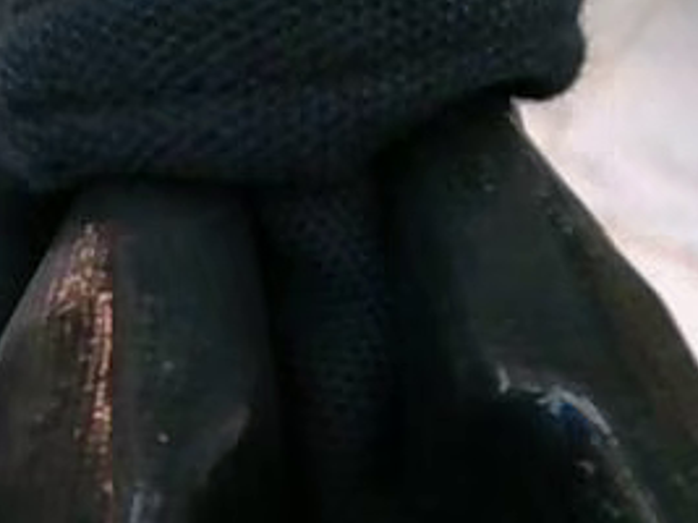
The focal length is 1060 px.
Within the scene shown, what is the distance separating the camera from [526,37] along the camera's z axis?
0.073m

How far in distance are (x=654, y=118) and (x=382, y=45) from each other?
1.062m

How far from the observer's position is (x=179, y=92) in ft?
0.218

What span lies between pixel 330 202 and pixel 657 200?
1.014 meters

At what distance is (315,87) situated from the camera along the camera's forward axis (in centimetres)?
6.7

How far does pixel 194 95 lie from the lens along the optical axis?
0.066m

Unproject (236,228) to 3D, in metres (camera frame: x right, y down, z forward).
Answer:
(-0.007, -0.002, 0.068)

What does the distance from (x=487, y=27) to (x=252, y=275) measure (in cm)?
2.3

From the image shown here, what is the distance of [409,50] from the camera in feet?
0.225

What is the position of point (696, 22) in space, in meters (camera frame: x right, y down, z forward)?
(0.358, -0.251, 1.141)

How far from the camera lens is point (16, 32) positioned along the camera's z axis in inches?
2.76

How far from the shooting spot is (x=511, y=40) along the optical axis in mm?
72

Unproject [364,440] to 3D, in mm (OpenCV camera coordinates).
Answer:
(1, 12, 73)

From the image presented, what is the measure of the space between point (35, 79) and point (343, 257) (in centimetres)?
2.4

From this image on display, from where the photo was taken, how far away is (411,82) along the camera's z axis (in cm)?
7.0

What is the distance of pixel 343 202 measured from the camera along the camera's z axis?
7.1cm
